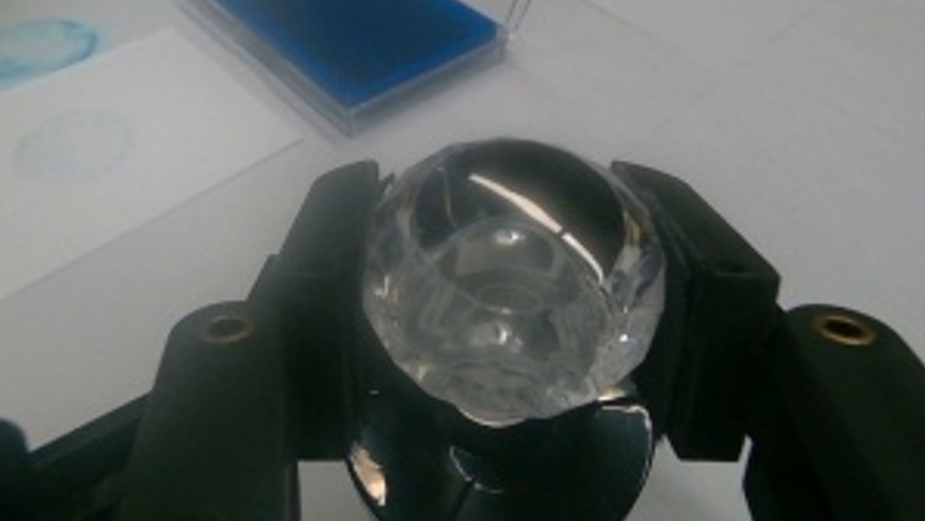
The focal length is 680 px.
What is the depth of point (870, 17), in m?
0.353
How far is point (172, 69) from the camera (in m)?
0.292
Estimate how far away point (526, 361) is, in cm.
7.7
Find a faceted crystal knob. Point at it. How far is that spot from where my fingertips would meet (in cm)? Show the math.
Where the fingertips would meet: at (492, 237), depth: about 11.2 cm
Faceted crystal knob: at (516, 255), depth: about 8.2 cm
Forward = object depth - fingertip depth = 8.2 - 11.2 = -3.0 cm
Right of the fingertips: about 0.1 cm
Down from the fingertips: about 0.1 cm
Distance = sqrt(forward^2 + right^2 + down^2) = sqrt((-3.0)^2 + 0.1^2 + 0.1^2) = 3.0 cm
